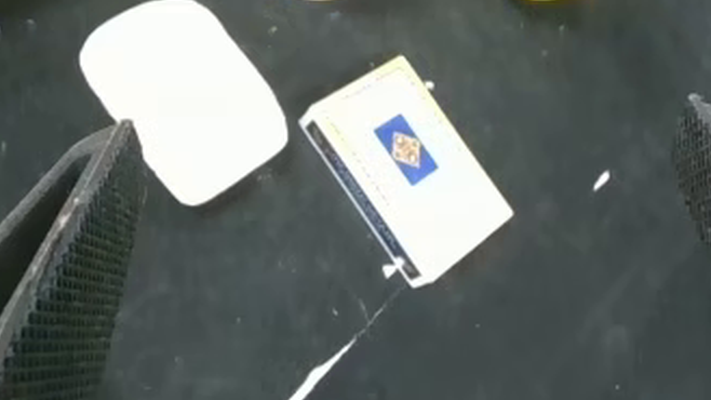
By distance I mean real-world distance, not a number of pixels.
What distance separates the spot at pixel (521, 321) from the spot at pixel (344, 286)? 9.4 centimeters.
Guess how far the spot at pixel (573, 247) is from the lens. 37.2 centimeters.
Which has the lower depth value, the spot at pixel (145, 29) or the spot at pixel (677, 388)? The spot at pixel (145, 29).
Range to the spot at pixel (344, 286)? 31.2 centimeters.
I'm trying to tell which is farther from the camera, the spot at pixel (565, 375) or the spot at pixel (178, 388). The spot at pixel (565, 375).
